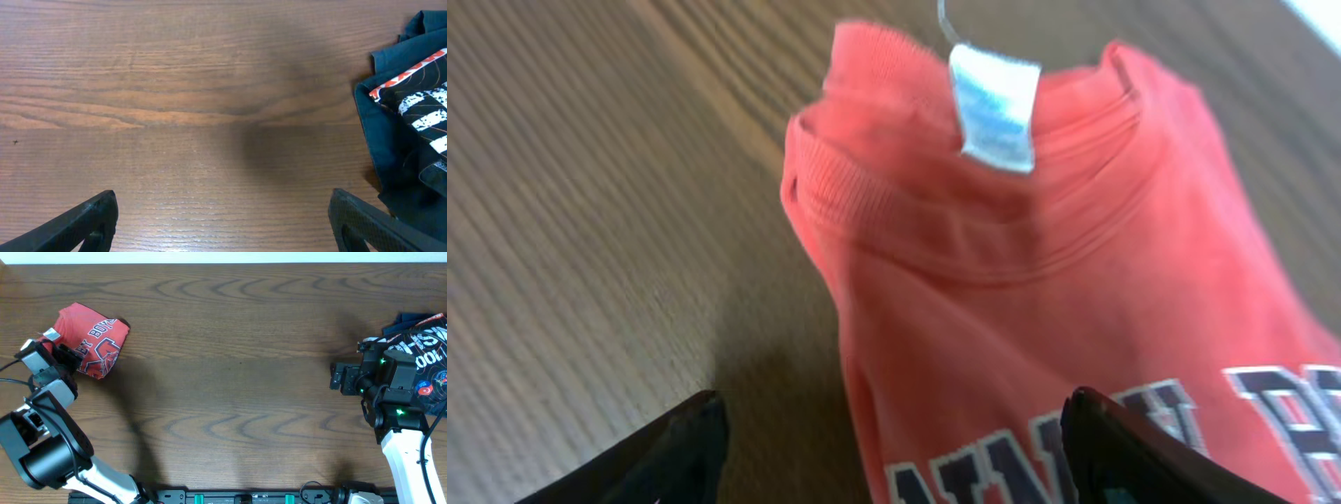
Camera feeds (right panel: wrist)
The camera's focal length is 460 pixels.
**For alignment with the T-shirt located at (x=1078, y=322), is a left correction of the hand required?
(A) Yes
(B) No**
B

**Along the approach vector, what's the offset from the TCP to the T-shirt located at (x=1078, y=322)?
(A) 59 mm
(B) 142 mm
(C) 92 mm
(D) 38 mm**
D

